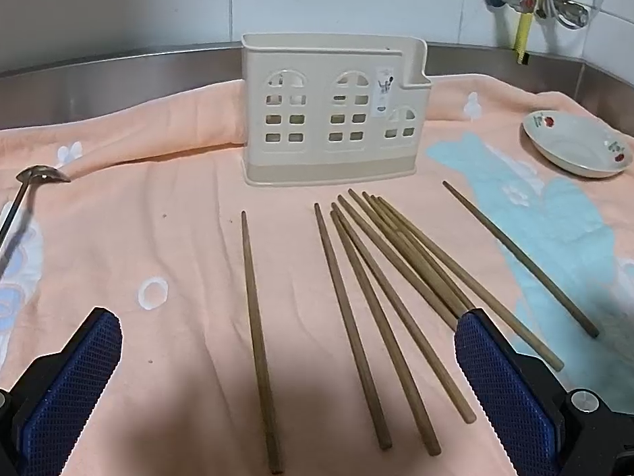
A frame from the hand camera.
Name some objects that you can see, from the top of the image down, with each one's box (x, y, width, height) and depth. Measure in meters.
1. beige plastic basket: [243, 34, 188, 151], 0.385 m
2. white plate: [523, 110, 110, 69], 0.522 m
3. wooden chopstick: [349, 190, 116, 129], 0.344 m
4. wooden chopstick: [314, 203, 78, 247], 0.210 m
5. wooden chopstick: [330, 207, 110, 249], 0.209 m
6. wooden chopstick: [241, 211, 43, 264], 0.198 m

